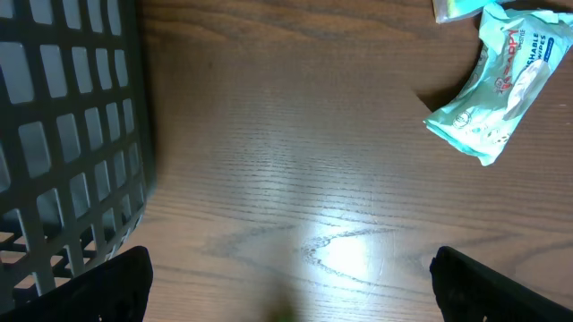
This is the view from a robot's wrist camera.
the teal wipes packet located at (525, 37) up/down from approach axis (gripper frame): Up 6.2 cm
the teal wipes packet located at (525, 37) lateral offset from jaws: Right 16.3 cm
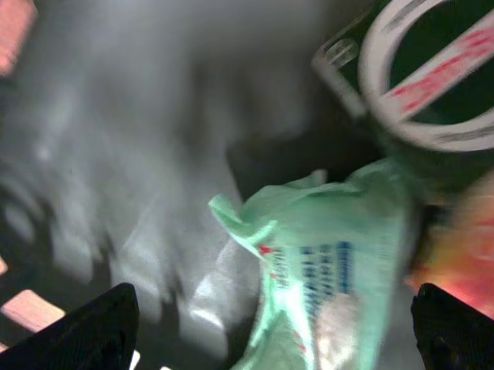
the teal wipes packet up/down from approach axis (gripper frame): Up 0.9 cm
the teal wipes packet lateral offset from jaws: Right 1.8 cm
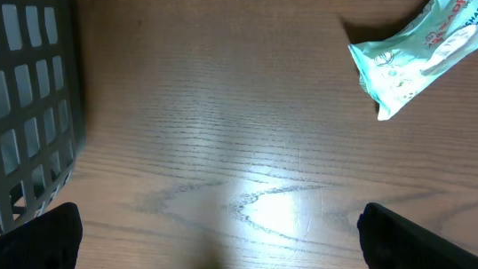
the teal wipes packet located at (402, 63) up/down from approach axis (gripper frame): Up 1.5 cm
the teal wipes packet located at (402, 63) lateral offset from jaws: Right 13.9 cm
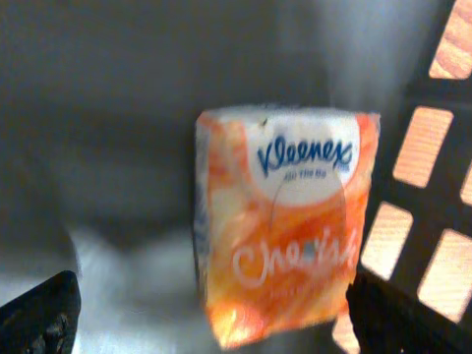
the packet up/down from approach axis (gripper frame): Up 3.9 cm
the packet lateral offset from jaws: Right 2.1 cm
